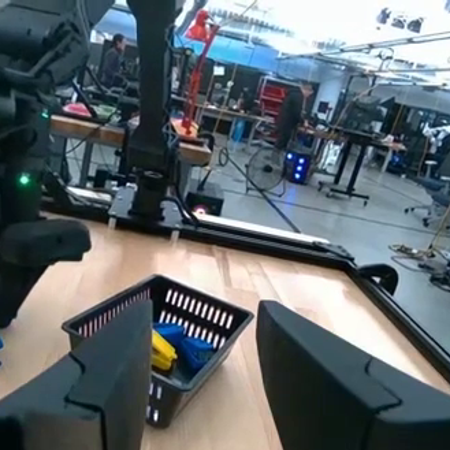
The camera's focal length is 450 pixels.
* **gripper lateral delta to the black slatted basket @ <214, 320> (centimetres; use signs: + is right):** +3
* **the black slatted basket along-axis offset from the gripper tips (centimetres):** 29
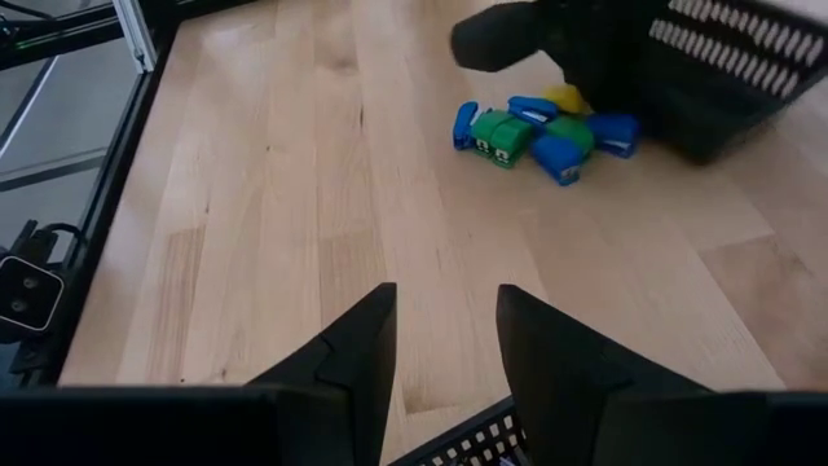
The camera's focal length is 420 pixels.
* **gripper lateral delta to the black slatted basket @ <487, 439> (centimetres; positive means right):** +2
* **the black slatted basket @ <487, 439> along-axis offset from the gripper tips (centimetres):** 4
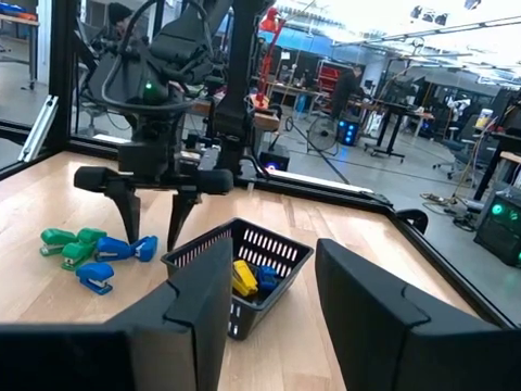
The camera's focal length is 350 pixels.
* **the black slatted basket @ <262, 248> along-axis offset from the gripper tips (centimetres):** 30
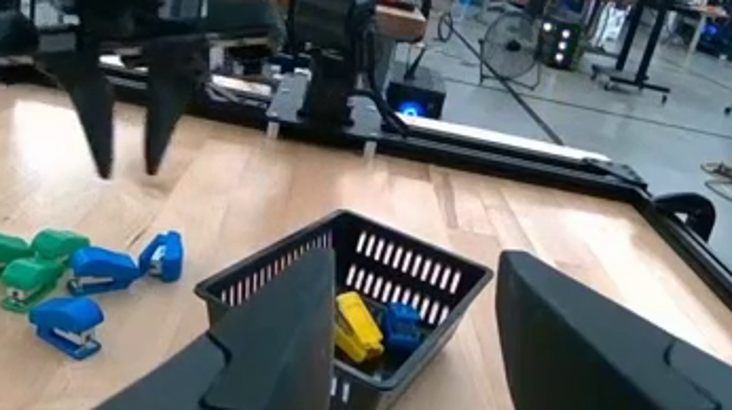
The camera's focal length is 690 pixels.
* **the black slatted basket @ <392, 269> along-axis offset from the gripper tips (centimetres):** 30
